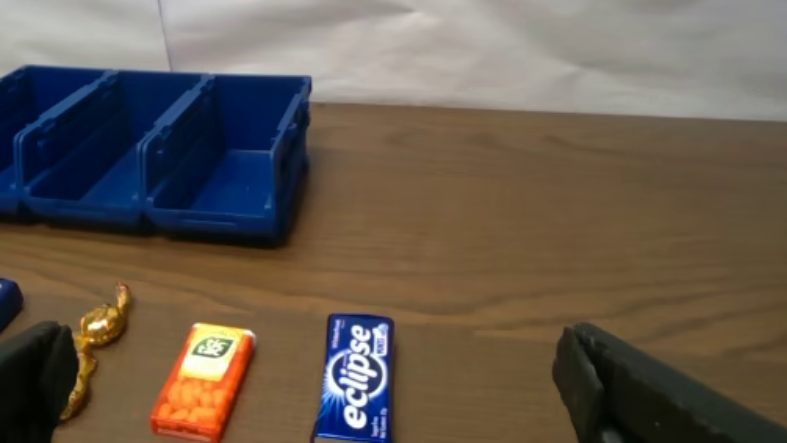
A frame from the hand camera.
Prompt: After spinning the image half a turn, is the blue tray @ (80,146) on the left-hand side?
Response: no

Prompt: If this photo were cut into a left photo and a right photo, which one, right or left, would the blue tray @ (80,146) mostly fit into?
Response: left

